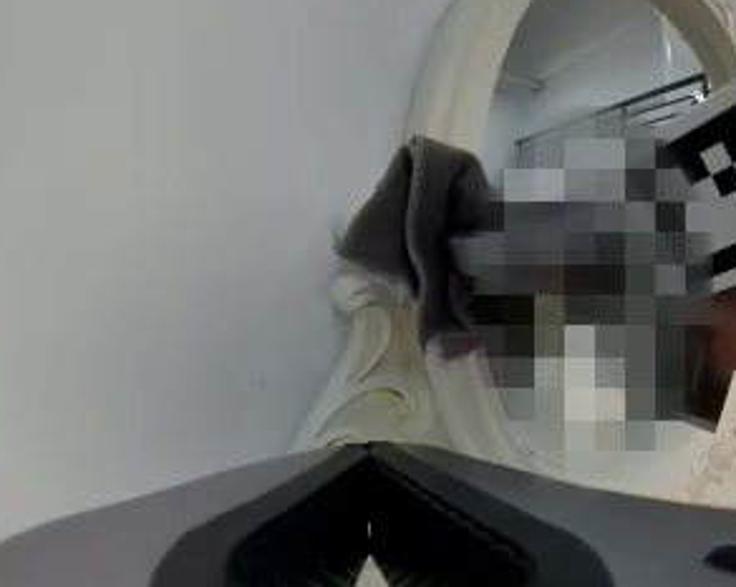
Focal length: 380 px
(1) Checking: how far is the spot at (107, 74) from the cloth at (414, 227)? Answer in millimetres.
Solution: 273 millimeters
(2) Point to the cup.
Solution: I'd need a view that shows the cup, and this one doesn't.
